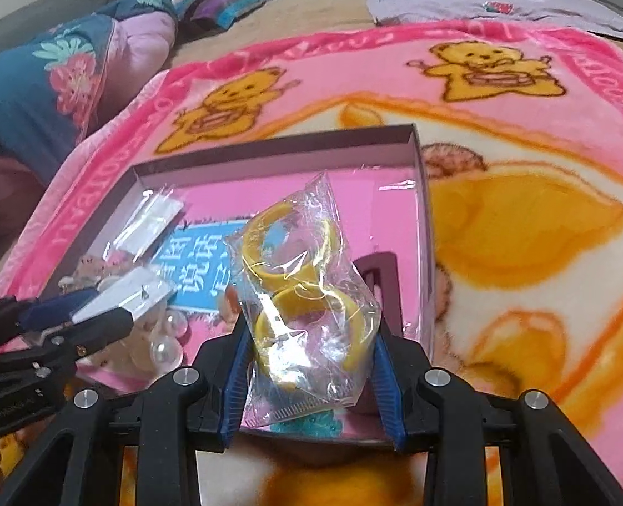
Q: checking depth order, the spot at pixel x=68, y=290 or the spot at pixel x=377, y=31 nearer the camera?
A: spot at pixel x=68, y=290
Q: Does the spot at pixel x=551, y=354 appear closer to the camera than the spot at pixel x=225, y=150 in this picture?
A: Yes
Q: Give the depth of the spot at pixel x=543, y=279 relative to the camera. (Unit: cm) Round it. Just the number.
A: 17
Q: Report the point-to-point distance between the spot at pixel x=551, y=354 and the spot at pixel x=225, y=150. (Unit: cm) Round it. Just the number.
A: 30
